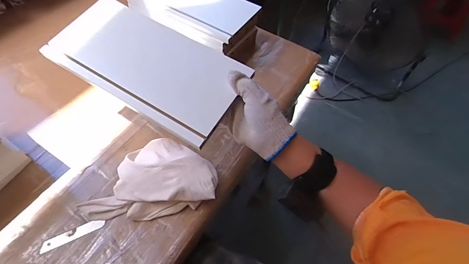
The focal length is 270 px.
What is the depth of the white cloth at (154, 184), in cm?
47.5
